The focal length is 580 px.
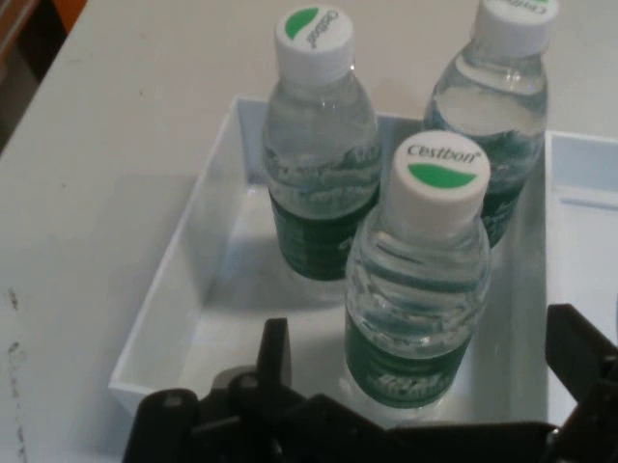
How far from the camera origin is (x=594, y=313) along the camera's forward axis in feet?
0.92

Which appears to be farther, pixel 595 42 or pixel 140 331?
pixel 595 42

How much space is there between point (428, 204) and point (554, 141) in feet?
0.64

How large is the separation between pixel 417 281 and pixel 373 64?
328 millimetres

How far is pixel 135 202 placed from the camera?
42.1 centimetres

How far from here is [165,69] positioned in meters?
0.50

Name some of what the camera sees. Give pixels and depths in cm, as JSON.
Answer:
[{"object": "bottles", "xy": [415, 290], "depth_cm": 21.6}]

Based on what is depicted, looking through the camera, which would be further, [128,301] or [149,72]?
[149,72]

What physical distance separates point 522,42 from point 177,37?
364mm

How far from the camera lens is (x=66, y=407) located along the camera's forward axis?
33.7cm

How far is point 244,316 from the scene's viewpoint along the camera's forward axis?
0.36 metres

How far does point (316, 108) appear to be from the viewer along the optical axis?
24.8 centimetres

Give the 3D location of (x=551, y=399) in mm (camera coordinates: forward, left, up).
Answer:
(255, -105, -73)

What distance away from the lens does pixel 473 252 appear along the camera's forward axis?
20.9 cm

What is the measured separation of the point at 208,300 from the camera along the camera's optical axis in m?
0.37

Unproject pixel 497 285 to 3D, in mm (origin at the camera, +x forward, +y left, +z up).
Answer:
(366, -117, -35)

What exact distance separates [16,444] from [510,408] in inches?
10.73

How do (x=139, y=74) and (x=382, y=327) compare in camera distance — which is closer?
(x=382, y=327)
